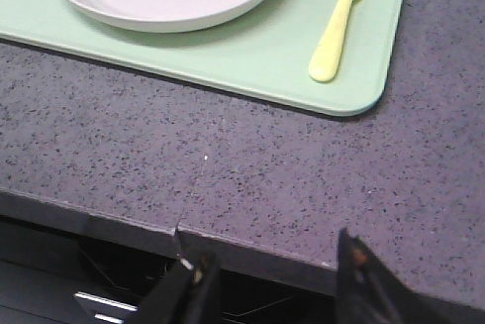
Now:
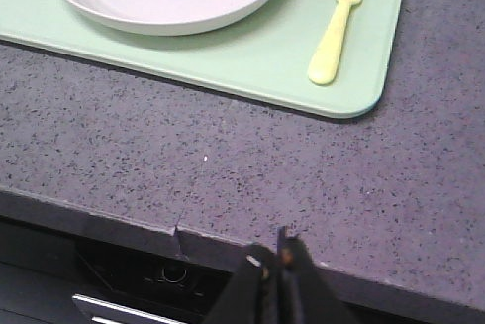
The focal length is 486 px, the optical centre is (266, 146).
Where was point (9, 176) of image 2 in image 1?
[8, 177]
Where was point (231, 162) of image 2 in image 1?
[231, 161]
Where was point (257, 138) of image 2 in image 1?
[258, 136]
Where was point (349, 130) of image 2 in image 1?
[351, 128]
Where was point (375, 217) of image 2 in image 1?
[377, 216]
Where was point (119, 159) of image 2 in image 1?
[119, 158]
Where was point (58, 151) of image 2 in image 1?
[58, 151]
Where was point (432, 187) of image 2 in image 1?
[434, 186]
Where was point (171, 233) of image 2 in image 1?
[172, 233]
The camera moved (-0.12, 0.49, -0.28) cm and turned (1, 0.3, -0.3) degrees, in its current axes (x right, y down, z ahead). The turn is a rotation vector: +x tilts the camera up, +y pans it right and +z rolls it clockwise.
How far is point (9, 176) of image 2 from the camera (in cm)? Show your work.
Match in image 1: (8, 177)
Lens distortion: small
Without the rotation = (8, 177) rotated by (-1, -0.3, 0.3) degrees = (4, 184)
Disparity in y = 184 - 176 = 8 px, too small to triangulate
Estimated depth ~ 33.1 cm
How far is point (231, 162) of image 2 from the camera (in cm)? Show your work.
Match in image 1: (231, 161)
Lens distortion: small
Without the rotation = (231, 161) rotated by (-1, -0.3, 0.3) degrees = (228, 169)
Disparity in y = 169 - 162 = 7 px, too small to triangulate
Estimated depth ~ 34.5 cm
